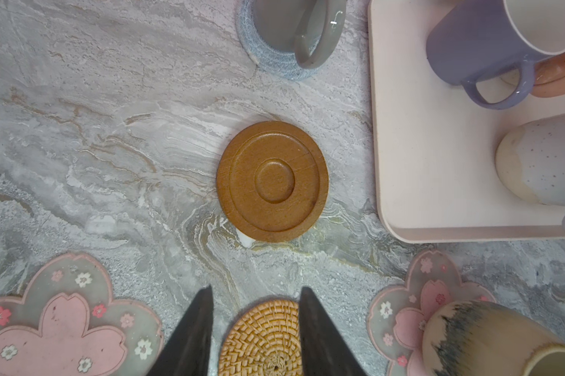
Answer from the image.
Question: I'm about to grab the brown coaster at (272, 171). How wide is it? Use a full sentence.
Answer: The estimated width of the brown coaster at (272, 171) is 10.9 centimeters.

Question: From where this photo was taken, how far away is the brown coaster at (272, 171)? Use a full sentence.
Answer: Along the camera's viewing axis, the brown coaster at (272, 171) is 25.0 centimeters out.

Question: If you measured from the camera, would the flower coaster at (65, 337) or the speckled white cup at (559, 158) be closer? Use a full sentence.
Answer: Looking at the flower coaster at (65, 337) and the speckled white cup at (559, 158), the camera sits closer to the flower coaster.

